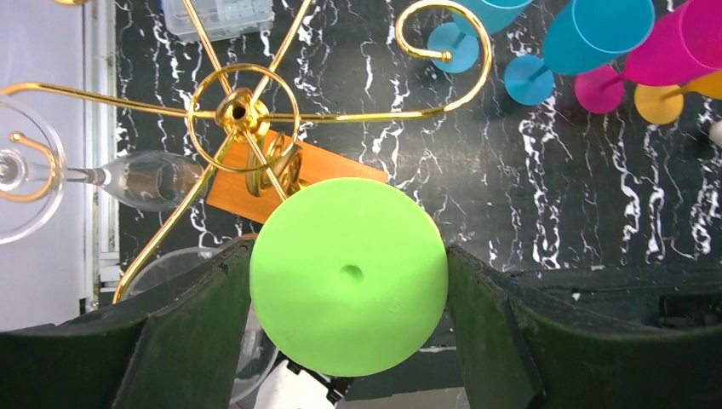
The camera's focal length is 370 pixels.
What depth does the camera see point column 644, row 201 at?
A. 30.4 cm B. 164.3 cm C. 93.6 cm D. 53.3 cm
D
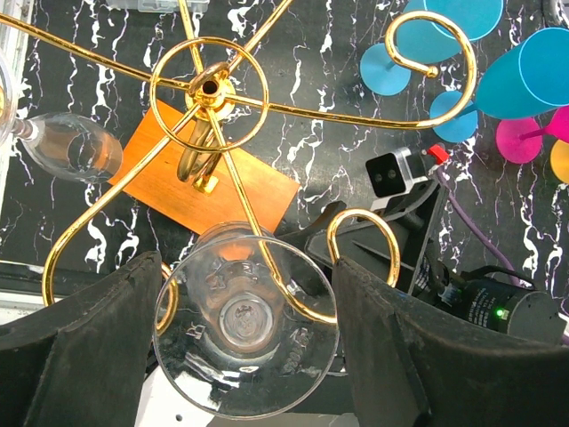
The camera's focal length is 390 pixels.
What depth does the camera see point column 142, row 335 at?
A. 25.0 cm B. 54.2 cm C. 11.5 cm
C
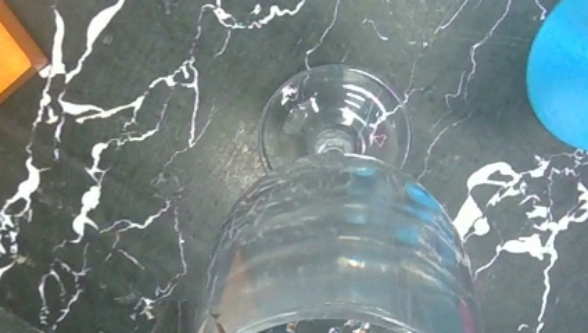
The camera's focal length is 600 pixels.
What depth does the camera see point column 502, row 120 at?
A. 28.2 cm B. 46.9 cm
A
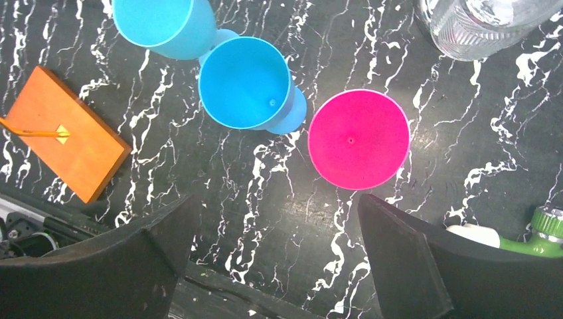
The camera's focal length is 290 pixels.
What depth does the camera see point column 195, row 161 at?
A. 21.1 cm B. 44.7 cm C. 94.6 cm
B
